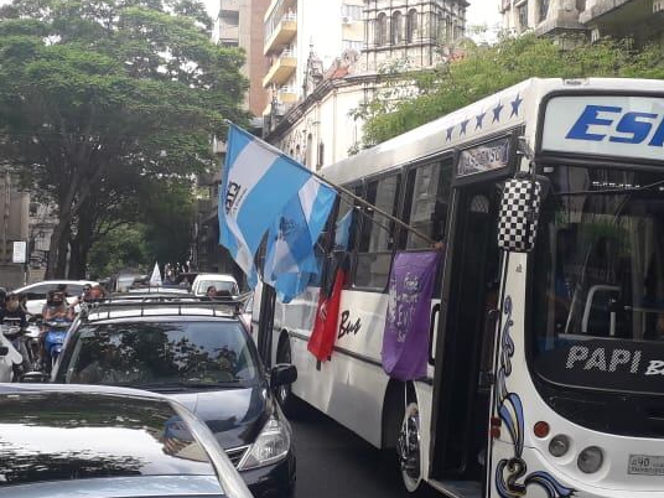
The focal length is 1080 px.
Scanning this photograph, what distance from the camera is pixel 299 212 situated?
11.8 m

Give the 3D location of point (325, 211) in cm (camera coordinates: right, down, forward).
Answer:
(-7, -40, 1146)

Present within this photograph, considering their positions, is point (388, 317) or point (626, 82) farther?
point (388, 317)

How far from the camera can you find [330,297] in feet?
40.0

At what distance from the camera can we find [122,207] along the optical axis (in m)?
61.4

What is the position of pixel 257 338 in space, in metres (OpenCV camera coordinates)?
(-1.23, 1.48, 17.99)

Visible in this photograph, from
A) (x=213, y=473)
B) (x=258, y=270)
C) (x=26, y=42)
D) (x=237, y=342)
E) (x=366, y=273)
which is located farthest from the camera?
(x=26, y=42)

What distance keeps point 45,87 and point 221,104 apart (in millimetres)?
7286

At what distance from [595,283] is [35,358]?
1434 cm

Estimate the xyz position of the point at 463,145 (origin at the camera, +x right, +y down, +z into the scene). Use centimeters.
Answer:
(106, -83, 861)

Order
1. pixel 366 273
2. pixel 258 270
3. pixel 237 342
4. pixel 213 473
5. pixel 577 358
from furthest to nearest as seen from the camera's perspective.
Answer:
pixel 258 270
pixel 366 273
pixel 237 342
pixel 577 358
pixel 213 473

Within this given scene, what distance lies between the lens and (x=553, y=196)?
703 cm

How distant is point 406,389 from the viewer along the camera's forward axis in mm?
9173

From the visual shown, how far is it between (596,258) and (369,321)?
3910 millimetres

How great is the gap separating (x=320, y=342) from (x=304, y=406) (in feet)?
9.82

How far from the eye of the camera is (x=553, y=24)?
21759 mm

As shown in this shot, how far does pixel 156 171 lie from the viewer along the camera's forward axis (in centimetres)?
4793

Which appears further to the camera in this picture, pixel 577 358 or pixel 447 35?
pixel 447 35

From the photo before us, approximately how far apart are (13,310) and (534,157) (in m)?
14.7

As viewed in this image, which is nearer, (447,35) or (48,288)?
(48,288)

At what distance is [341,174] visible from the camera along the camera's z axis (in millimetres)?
13533

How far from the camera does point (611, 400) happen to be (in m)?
6.73

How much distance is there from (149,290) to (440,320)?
985 cm
